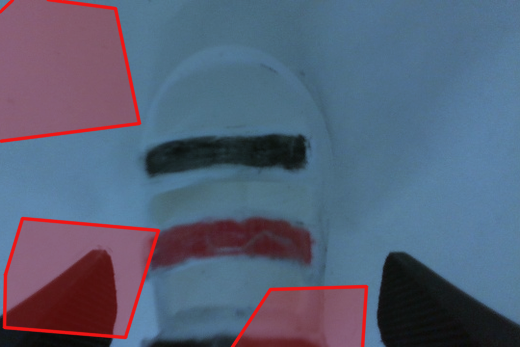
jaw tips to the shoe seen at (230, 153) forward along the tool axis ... 1.0 cm
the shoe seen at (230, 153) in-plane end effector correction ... 0.4 cm to the left, 3.5 cm up
